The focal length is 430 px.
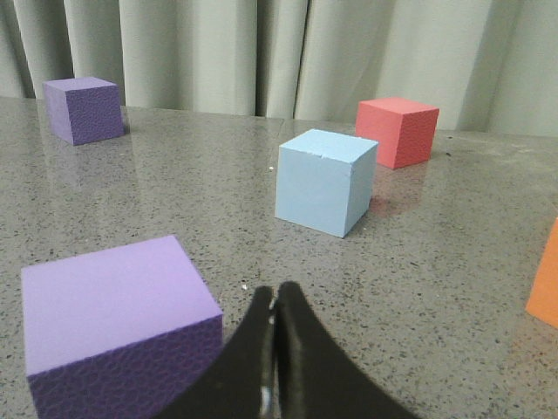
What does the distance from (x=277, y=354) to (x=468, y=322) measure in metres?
0.184

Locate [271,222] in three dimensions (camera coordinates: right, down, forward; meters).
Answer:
(-0.004, 0.018, 0.339)

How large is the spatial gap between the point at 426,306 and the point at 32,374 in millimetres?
203

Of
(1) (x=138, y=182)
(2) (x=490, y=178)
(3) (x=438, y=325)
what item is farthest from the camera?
(2) (x=490, y=178)

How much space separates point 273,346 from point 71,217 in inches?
11.15

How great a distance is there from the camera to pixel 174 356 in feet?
0.485

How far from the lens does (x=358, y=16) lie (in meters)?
0.565

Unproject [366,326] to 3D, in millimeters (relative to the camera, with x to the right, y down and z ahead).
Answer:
(49, 69, 234)

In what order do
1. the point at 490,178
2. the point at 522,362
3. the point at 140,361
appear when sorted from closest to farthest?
the point at 140,361 < the point at 522,362 < the point at 490,178

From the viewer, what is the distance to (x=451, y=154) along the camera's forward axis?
511mm

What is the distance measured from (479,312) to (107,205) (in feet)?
0.916

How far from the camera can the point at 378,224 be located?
343mm

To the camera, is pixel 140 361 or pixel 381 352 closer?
pixel 140 361

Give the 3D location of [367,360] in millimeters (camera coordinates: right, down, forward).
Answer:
(45, 79, 212)

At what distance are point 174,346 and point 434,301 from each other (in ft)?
0.559

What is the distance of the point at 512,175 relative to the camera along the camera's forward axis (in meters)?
0.456

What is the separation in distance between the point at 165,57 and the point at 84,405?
22.88 inches

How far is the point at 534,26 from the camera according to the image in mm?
554

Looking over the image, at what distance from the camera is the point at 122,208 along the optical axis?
0.348 metres

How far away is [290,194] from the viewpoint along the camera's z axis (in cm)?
33.2

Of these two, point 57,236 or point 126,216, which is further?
point 126,216

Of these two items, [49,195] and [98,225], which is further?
[49,195]

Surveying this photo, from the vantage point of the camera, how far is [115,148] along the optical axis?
473 millimetres
